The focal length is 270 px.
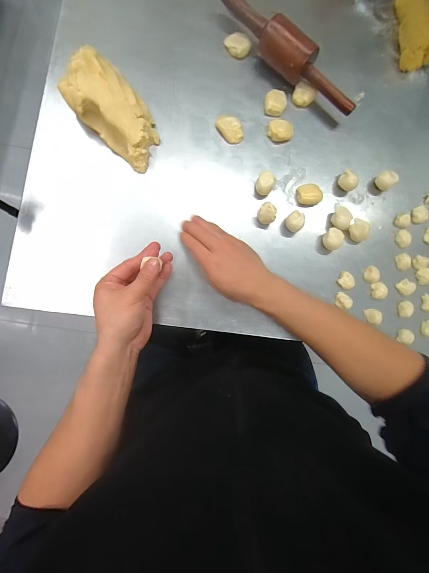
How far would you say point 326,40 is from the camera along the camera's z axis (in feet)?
1.679

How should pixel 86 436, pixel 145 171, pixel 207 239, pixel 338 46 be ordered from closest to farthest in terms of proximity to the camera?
pixel 86 436 < pixel 207 239 < pixel 145 171 < pixel 338 46

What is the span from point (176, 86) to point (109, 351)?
47.0 cm

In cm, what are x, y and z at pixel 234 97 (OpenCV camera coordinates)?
(3.7, -34.4, 48.4)

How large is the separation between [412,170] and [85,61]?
59.3cm

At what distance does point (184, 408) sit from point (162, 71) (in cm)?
56.4

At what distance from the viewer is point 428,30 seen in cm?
48.4

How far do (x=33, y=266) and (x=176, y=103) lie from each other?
1.237ft

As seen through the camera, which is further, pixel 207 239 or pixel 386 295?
pixel 386 295

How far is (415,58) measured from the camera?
0.502m

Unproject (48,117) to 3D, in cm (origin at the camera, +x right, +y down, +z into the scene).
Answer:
(-28.0, -28.5, 45.0)

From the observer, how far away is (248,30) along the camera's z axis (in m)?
0.494

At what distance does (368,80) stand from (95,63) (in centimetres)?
49.5

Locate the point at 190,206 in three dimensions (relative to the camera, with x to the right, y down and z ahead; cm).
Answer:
(-4.2, -13.9, 46.4)

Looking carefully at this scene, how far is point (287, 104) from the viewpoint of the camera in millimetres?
490

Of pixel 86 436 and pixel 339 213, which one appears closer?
pixel 86 436

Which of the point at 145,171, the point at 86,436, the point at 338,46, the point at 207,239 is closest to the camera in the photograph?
the point at 86,436

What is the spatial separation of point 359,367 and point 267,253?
21.8cm

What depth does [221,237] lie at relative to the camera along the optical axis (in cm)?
41.1

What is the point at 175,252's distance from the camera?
447mm

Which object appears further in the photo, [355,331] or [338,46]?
[338,46]

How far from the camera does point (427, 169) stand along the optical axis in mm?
515

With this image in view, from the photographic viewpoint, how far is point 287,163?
48.6 cm
